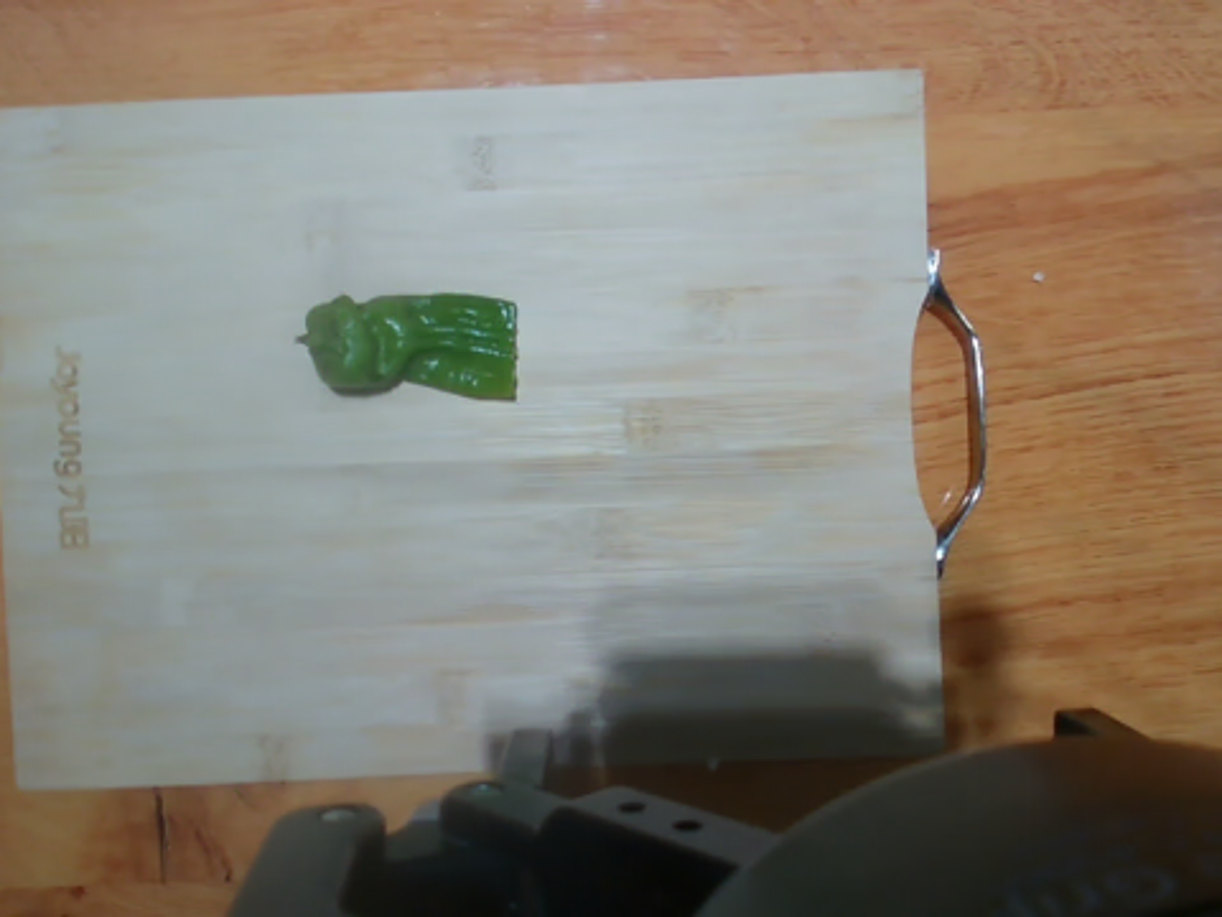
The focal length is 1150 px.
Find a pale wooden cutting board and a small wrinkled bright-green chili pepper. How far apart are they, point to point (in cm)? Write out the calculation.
Pale wooden cutting board: at (357, 582), depth ≈ 41.2 cm
Small wrinkled bright-green chili pepper: at (436, 340), depth ≈ 39.9 cm
Difference across the image ≈ 9.0 cm
Depth difference = 41.2 - 39.9 = 1.3 cm
Straight-line distance = √(difference across the image² + depth difference²) = √(9.0² + 1.3²) = 9.1 cm
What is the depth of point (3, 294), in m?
0.410
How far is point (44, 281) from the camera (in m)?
0.410
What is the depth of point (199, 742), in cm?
41.7
